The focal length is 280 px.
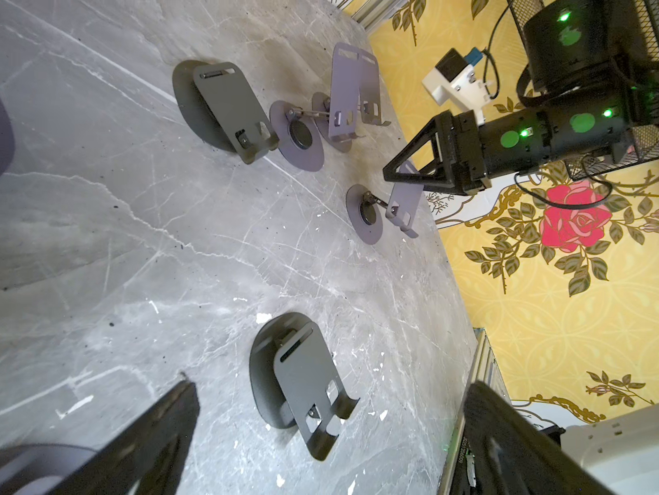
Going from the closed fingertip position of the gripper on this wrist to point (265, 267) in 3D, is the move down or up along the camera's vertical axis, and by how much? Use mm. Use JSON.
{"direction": "up", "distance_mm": 32}

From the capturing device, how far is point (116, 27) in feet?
0.652

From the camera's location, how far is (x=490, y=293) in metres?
0.652

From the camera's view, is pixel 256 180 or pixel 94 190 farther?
pixel 256 180

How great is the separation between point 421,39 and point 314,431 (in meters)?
0.695

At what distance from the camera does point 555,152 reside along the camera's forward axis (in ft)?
0.763

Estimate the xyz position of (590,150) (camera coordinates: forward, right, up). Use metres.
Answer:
(0.226, 0.213, 0.074)

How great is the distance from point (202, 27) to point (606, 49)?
1.113 ft

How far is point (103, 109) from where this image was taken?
180mm

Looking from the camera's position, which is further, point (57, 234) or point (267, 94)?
point (267, 94)

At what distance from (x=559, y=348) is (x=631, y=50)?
602mm

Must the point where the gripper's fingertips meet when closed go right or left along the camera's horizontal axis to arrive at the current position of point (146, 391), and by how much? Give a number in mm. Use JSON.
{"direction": "left", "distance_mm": 106}

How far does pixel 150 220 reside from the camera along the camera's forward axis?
18.6 cm

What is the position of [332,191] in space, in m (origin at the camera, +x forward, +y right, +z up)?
(0.352, 0.003, 0.068)

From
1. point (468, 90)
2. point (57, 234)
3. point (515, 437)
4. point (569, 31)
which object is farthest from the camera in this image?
point (468, 90)

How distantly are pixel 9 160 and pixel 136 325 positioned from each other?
0.340 ft

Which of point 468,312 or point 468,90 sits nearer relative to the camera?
point 468,90

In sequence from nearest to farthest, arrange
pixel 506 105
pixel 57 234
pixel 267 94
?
pixel 57 234 → pixel 267 94 → pixel 506 105

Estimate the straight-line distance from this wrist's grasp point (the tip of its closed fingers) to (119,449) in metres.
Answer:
0.058

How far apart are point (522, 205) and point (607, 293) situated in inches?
8.56

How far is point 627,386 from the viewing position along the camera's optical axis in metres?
0.565

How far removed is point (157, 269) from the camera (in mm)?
182

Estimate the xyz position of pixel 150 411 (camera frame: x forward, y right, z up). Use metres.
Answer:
(0.079, -0.051, -0.044)

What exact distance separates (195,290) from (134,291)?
37mm

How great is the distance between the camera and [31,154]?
14.8 centimetres

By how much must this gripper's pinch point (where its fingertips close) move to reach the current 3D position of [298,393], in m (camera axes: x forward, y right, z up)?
(0.122, -0.024, -0.058)

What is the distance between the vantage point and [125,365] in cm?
15.8
